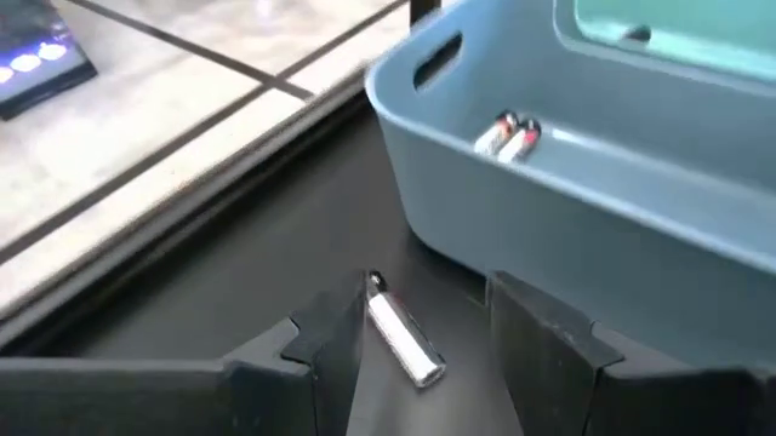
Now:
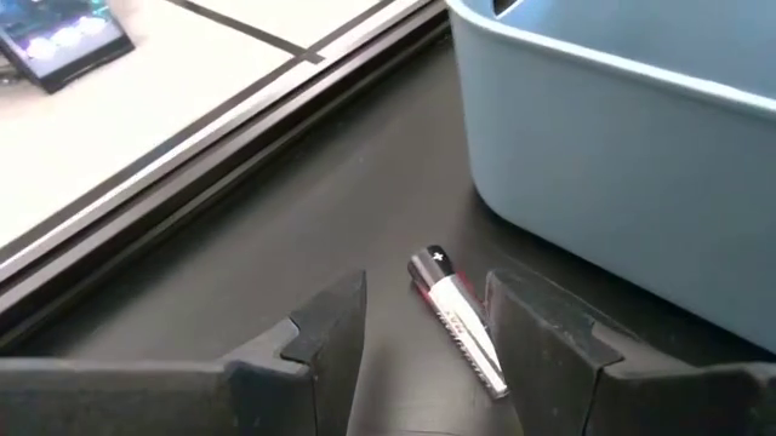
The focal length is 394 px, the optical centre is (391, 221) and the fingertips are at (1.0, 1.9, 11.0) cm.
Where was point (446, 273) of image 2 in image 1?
[381, 292]
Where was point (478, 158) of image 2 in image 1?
[411, 209]
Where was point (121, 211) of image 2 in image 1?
[119, 244]
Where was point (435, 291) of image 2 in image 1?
[372, 306]
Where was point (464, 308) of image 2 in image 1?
[395, 320]
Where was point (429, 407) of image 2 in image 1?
[366, 403]
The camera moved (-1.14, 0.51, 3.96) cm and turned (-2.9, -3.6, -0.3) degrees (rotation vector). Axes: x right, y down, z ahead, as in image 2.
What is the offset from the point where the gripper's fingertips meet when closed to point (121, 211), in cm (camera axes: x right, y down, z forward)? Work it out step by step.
In image 1: (119, 244)
Lens distortion: small
Without the rotation = (119, 244) rotated by (2.9, 3.6, 0.3) degrees = (154, 222)
Parallax in x = 154 − 121 = 33 px
Pixels from centre = 154 − 391 = -237 px
Depth = (focal length × move right − pixels from centre × move ahead) / parallax = (394 × (-1.14) − (-237) × 3.96) / 33 = (-449.16 − (-938.52)) / 33 = 489.36 / 33 = 14.8 cm
Right of the camera ≈ -10.3 cm
Down from the camera ≈ -0.4 cm
From the fingertips = (right, down, depth) − fingertips = (-10.3, -0.4, 14.8) − (1.0, 1.9, 11.0) = (-11.3, -2.3, 3.8) cm
If I closed now, would that point be between the fingertips? no
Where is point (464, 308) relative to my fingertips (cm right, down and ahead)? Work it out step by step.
In image 1: (395, 320)
Lens distortion: small
Without the rotation = (395, 320) rotated by (2.9, 3.6, 0.3) degrees = (419, 299)
Parallax in x = 419 − 464 = -45 px
Pixels from centre = 419 − 391 = 28 px
Depth = (focal length × move right − pixels from centre × move ahead) / parallax = (394 × (-1.14) − 28 × 3.96) / (-45) = (-449.16 − 110.88) / (-45) = -560.04 / (-45) = 12.4 cm
Right of the camera = (x − centre x) × depth / focal length = (464 − 391) × 12.4 / 394 = 2.3 cm
Down from the camera = (y − centre y) × depth / focal length = (308 − 221) × 12.4 / 394 = 2.7 cm
From the fingertips = (right, down, depth) − fingertips = (2.3, 2.7, 12.4) − (1.0, 1.9, 11.0) = (1.3, 0.8, 1.4) cm
If I closed now, would that point be between the fingertips? maybe
